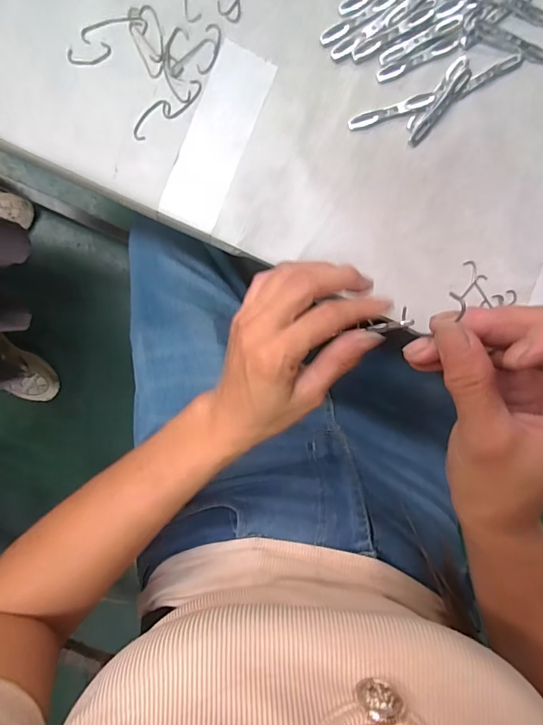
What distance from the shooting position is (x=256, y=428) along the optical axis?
0.876 feet

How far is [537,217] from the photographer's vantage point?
352mm

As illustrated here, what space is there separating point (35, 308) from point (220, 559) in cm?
95.0

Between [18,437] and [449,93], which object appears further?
[18,437]

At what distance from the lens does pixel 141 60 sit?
0.331 metres

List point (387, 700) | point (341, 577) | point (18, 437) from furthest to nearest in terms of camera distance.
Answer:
point (18, 437) > point (341, 577) > point (387, 700)

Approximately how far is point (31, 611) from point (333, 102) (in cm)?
41.0

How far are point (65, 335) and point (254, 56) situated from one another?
3.113 ft

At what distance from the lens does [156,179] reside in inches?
13.38

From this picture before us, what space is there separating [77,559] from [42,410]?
979 mm

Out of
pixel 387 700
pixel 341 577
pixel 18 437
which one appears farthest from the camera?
pixel 18 437

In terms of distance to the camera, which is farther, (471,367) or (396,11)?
(396,11)

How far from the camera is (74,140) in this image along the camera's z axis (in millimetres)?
331

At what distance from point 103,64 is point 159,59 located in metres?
0.042

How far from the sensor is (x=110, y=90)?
0.331m

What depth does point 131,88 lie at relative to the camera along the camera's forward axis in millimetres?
332

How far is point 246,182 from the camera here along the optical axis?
340mm

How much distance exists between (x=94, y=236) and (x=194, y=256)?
0.732 metres

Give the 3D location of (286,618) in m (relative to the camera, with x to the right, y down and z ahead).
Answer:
(0.008, 0.142, 0.240)

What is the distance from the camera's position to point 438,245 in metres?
0.352

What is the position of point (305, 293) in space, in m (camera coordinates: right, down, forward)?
(0.019, -0.038, 0.239)

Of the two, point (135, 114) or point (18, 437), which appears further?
point (18, 437)

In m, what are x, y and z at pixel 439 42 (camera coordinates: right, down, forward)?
(0.131, -0.249, 0.336)
